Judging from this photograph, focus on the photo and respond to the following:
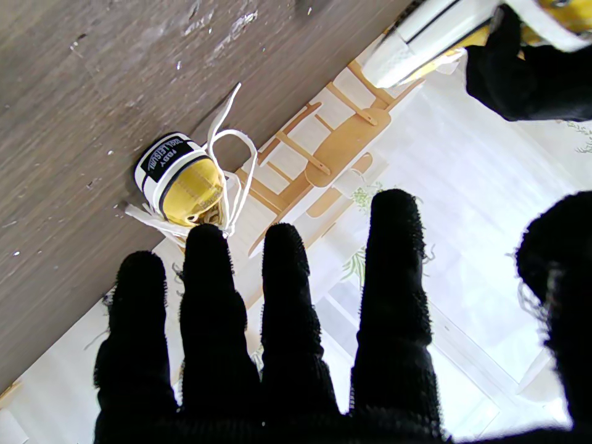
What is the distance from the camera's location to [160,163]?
27.3 centimetres

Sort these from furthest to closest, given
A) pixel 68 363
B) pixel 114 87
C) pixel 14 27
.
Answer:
pixel 68 363 → pixel 114 87 → pixel 14 27

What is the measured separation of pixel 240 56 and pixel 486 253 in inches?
19.16

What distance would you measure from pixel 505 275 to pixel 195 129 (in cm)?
52.0

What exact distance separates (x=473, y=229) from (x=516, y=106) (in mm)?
403

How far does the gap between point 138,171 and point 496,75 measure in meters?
0.265

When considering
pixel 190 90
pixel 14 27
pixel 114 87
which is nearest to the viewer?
pixel 14 27

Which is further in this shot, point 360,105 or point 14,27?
point 360,105

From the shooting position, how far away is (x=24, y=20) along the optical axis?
0.383 ft

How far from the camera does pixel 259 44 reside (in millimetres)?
297

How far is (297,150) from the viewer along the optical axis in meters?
0.558

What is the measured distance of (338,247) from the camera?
0.539 metres

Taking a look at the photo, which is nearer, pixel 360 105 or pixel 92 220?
pixel 92 220

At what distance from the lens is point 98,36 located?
0.150m

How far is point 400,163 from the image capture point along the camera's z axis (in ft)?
1.879

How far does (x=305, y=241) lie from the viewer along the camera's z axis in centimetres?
53.5

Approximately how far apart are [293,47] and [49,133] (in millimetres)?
264

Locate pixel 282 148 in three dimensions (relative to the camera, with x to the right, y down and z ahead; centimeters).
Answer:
(-2.4, -12.1, 55.7)

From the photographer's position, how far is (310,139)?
56.5 cm

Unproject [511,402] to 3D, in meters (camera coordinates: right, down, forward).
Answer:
(0.321, 0.270, 0.526)

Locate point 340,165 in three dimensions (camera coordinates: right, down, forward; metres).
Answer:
(0.071, -0.092, 0.560)

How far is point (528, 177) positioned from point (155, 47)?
0.617 m
